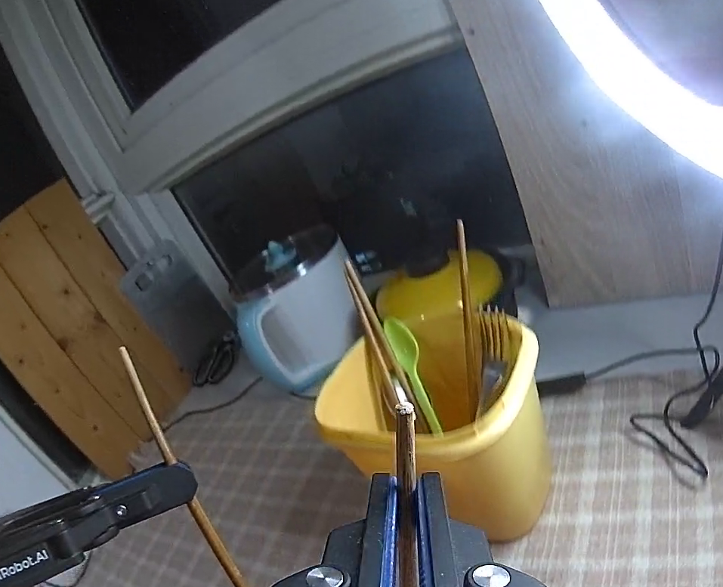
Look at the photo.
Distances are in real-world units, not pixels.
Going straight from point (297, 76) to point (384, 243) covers 29.4 cm.
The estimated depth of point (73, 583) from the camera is 47.4 cm.
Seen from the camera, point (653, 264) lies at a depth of 43.6 cm.
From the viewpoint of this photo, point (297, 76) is 54.4 cm away.
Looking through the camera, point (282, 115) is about 60.8 cm away.
